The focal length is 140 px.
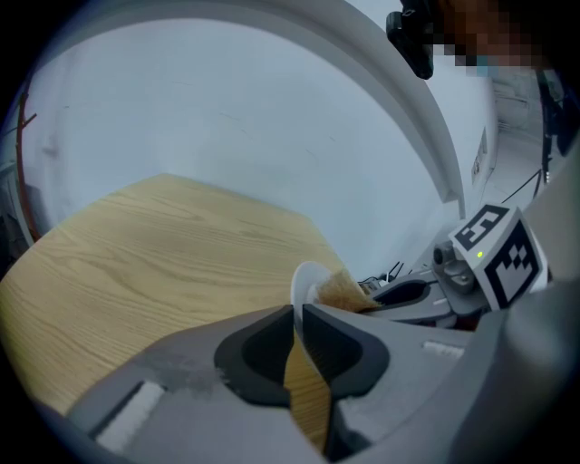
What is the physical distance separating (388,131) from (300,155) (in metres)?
0.423

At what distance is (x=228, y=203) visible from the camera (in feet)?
1.145

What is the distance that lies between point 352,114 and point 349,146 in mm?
123

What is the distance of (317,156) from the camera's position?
0.451 m

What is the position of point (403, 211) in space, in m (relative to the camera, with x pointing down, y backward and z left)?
(-0.144, -0.719, -0.702)

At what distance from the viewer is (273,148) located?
0.404 m

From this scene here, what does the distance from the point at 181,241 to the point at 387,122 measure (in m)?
0.789

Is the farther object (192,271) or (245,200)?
(245,200)

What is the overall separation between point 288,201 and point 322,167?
18.3cm

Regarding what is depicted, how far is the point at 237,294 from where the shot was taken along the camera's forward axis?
15.7cm

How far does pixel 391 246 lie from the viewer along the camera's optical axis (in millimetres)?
876

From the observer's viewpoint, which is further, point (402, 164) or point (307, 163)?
point (402, 164)

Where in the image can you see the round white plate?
[304,276]

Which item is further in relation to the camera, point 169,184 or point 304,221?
point 304,221

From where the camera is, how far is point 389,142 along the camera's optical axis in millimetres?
467

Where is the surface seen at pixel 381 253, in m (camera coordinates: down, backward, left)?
(0.138, -0.885, -0.649)

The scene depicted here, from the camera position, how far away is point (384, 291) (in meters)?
0.141

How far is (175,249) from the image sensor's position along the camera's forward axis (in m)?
0.159
